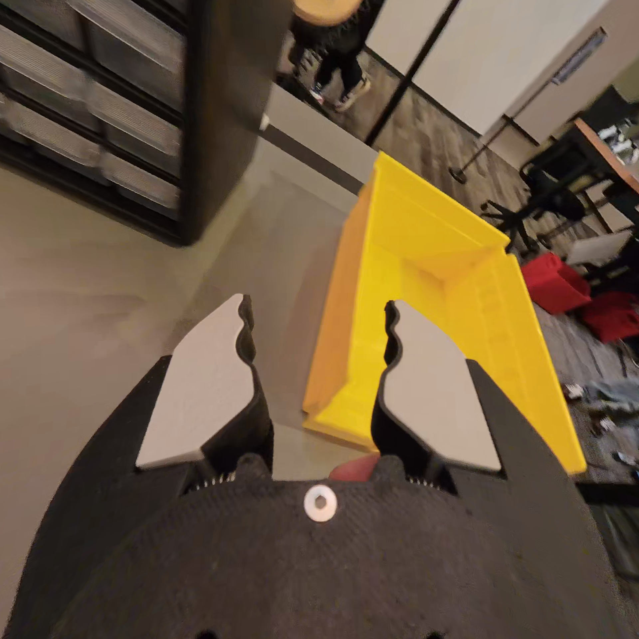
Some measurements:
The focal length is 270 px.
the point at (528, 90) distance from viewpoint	356cm
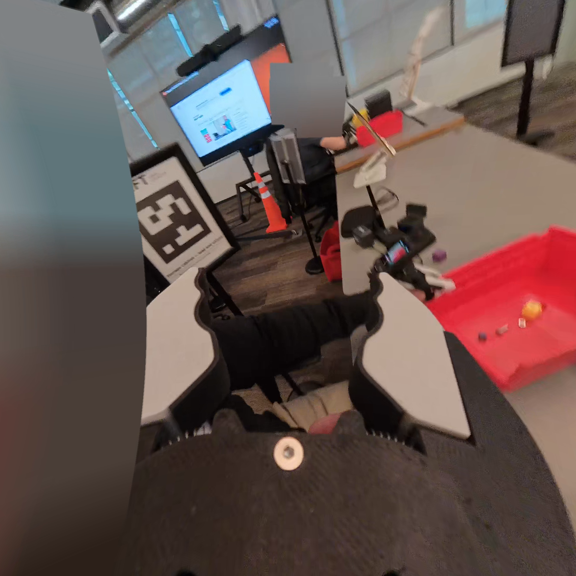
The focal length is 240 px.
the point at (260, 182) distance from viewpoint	281cm
